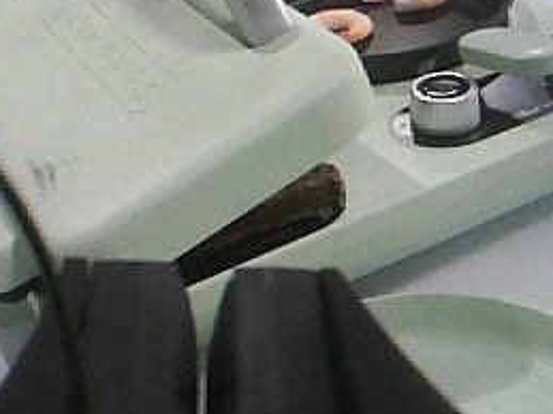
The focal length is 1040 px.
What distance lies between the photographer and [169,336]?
0.335 ft

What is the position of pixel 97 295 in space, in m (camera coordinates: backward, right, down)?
(-0.107, -0.018, 0.009)

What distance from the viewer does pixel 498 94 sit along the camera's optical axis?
1.785 feet

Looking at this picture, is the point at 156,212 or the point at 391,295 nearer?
the point at 156,212

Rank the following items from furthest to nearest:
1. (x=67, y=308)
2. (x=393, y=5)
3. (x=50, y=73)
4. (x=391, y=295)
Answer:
(x=393, y=5) → (x=50, y=73) → (x=391, y=295) → (x=67, y=308)

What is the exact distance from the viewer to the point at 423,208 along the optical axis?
490mm

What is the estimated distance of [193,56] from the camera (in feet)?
1.575

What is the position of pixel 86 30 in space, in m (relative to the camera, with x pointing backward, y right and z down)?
(-0.530, -0.098, -0.091)

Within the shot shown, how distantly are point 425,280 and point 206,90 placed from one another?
0.489ft

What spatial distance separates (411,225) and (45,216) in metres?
0.169

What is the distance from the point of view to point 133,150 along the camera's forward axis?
0.443 m

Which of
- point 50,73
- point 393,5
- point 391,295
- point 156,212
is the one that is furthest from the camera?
point 393,5

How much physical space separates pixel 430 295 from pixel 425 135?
8.5 cm

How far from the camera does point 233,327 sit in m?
0.105

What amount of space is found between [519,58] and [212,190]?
168 millimetres

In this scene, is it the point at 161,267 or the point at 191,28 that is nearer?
the point at 161,267

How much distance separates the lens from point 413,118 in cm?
52.4

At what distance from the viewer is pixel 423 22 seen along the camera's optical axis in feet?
2.098

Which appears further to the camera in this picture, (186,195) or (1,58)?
(1,58)

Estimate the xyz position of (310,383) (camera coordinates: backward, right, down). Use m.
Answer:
(-0.098, 0.003, 0.016)

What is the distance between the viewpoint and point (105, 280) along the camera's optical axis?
0.110 m

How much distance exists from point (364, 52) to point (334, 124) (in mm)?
183

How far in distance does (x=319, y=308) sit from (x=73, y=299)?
0.98 inches
